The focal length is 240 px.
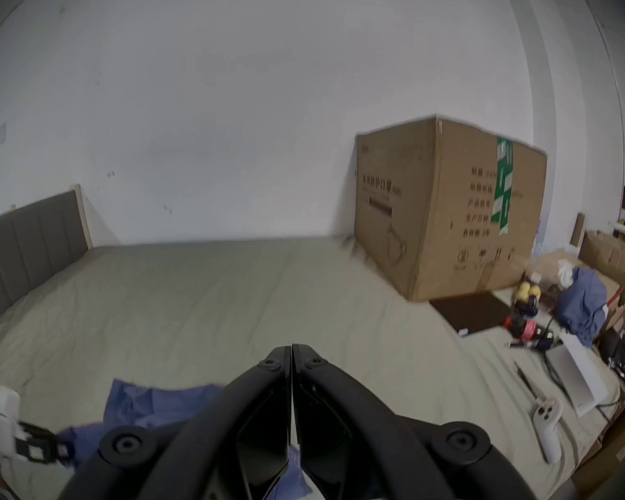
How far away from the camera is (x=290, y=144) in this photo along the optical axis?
0.97m

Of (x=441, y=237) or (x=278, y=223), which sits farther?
(x=278, y=223)

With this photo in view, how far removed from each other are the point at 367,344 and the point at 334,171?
0.81 metres

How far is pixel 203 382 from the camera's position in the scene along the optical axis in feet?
1.16

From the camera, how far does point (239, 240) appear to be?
3.479 feet

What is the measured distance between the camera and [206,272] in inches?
29.59

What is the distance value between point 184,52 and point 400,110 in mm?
1076

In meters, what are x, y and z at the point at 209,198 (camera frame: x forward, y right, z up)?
(1.008, -0.479, 0.240)

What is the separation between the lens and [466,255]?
57.5 centimetres

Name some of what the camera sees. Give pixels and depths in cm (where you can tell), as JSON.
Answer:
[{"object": "white controller", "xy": [546, 427]}, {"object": "shirt", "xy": [155, 400], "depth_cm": 28.8}]

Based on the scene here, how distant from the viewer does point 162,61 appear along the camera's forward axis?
0.71 m

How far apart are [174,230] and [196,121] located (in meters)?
0.54

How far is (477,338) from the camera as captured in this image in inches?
17.98

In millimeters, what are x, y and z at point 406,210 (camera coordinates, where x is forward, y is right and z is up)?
(629, 267, 109)

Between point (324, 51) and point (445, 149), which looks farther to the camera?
point (324, 51)

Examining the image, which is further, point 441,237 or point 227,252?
point 227,252

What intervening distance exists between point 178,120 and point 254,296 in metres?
0.87

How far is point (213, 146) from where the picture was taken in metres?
0.92
